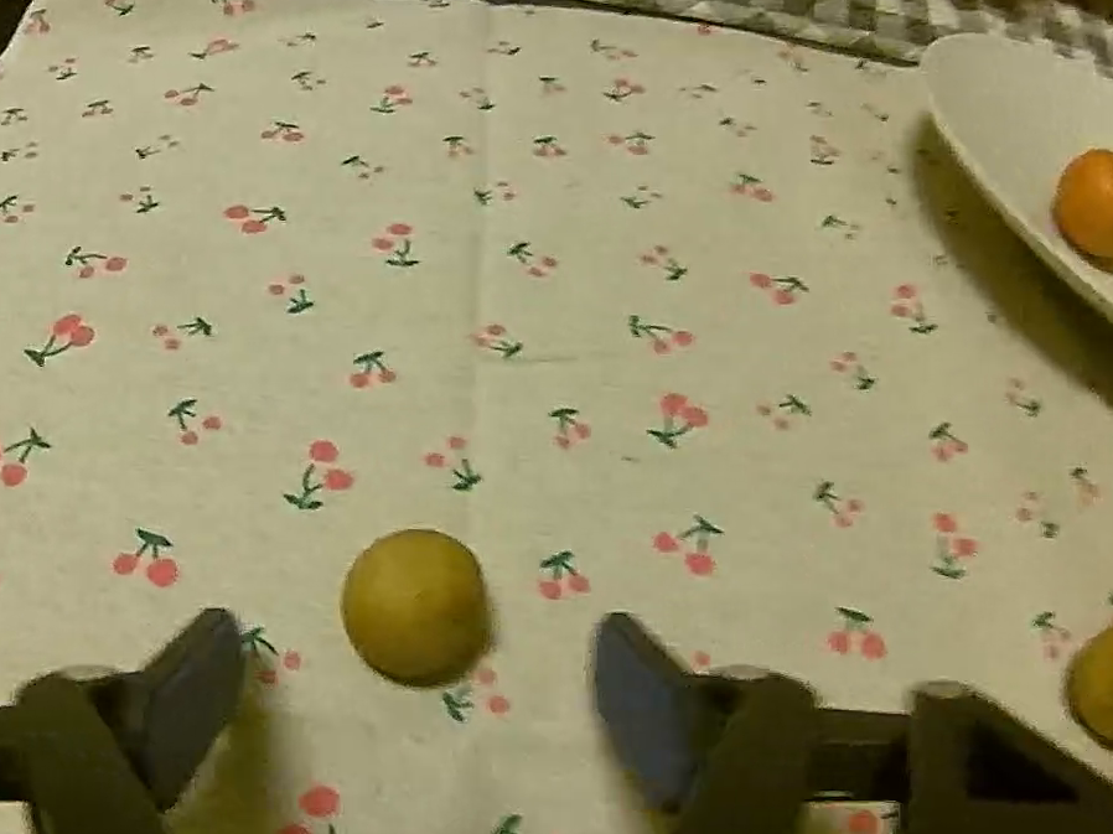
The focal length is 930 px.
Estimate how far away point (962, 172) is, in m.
0.305
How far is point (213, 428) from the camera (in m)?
0.207
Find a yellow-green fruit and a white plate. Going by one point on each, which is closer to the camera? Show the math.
Yellow-green fruit: pixel (415, 595), depth ≈ 16.1 cm
White plate: pixel (1014, 108), depth ≈ 30.3 cm
Comparison: 16.1 < 30.3
Answer: yellow-green fruit
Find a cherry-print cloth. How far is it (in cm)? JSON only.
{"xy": [249, 275], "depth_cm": 24.0}
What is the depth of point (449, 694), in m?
0.170
